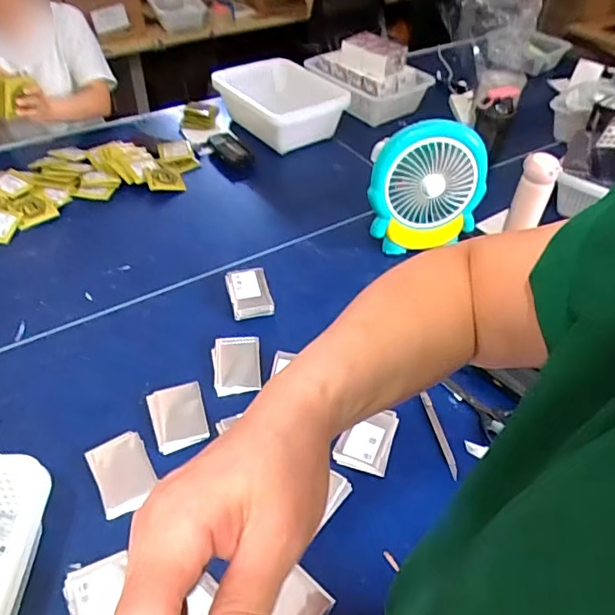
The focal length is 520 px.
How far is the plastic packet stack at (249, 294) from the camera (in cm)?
100.3
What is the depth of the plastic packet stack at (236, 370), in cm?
88.4
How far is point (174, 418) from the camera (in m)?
0.790
